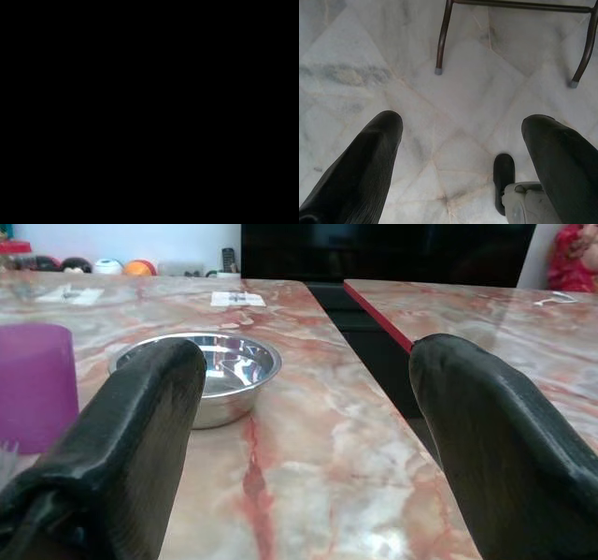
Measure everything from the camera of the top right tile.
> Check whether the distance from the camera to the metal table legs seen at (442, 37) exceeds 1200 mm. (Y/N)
N
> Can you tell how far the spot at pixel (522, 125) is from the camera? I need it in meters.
That's 0.109 m.
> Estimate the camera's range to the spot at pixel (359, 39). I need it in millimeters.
I'd say 711 mm.
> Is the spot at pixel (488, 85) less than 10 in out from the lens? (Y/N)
N
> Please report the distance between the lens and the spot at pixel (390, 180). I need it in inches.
It's about 3.3 in away.
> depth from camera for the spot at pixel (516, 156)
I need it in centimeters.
It's 62.6 cm away.
